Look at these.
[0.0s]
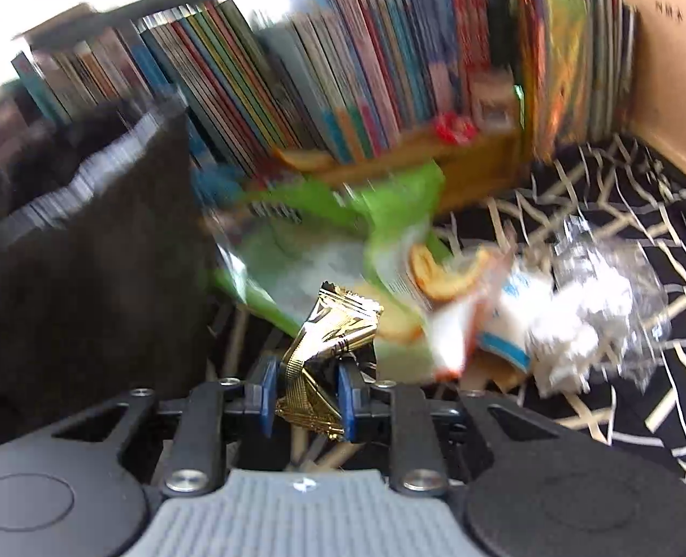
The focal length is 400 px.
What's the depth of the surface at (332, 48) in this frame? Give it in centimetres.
33.2 centimetres
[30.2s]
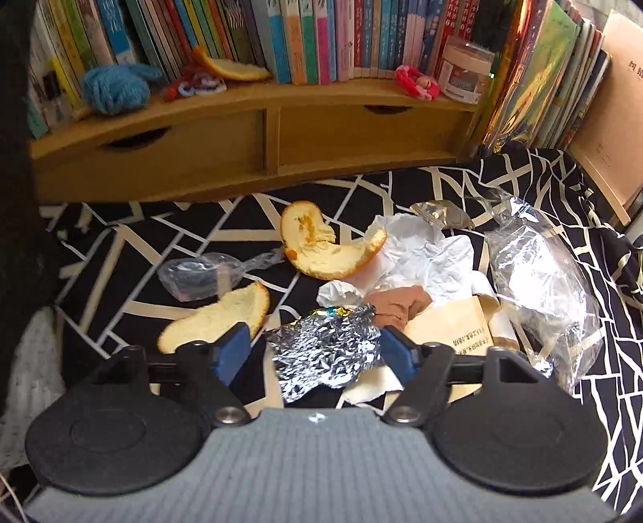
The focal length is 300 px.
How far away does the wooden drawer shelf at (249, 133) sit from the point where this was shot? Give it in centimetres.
23.3 centimetres
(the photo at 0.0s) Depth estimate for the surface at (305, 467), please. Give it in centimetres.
27.2 centimetres
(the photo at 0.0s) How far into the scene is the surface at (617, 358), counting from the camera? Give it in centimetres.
28.7 centimetres
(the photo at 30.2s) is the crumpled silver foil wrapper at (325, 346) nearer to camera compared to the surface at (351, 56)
yes
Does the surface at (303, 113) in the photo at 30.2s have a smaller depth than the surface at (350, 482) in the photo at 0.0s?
no
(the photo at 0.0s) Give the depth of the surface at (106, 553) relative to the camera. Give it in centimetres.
3.7 centimetres
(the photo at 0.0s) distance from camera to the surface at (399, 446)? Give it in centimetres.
6.8 centimetres
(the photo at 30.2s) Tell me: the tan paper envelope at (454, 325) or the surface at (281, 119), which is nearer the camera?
the tan paper envelope at (454, 325)
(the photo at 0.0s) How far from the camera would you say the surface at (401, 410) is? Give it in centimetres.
8.2 centimetres
